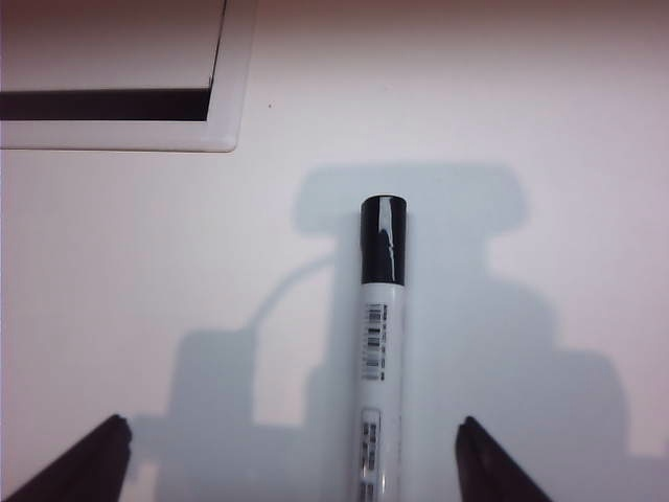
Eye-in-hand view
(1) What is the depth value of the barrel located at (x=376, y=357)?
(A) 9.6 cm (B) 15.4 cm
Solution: B
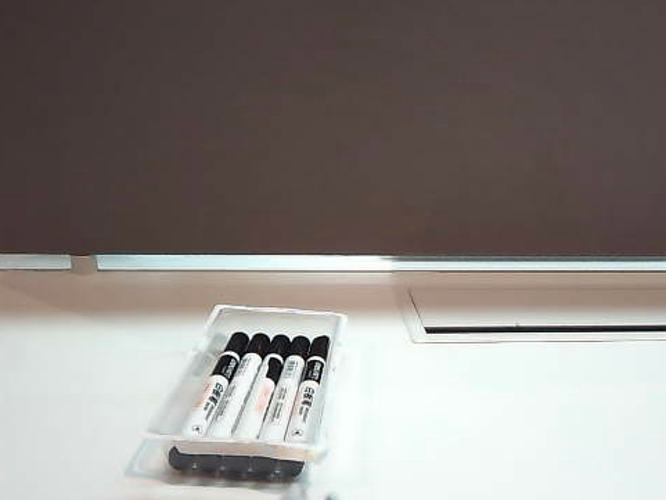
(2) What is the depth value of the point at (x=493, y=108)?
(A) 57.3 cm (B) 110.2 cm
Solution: A
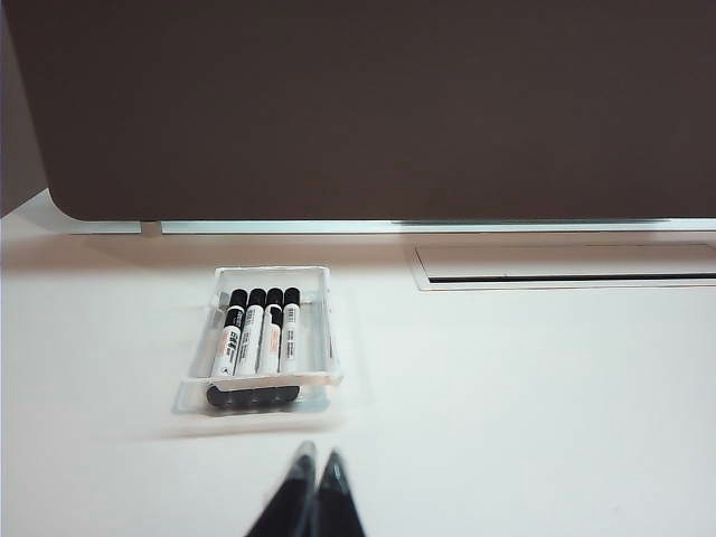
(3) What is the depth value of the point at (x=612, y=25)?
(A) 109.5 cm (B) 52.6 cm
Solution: B
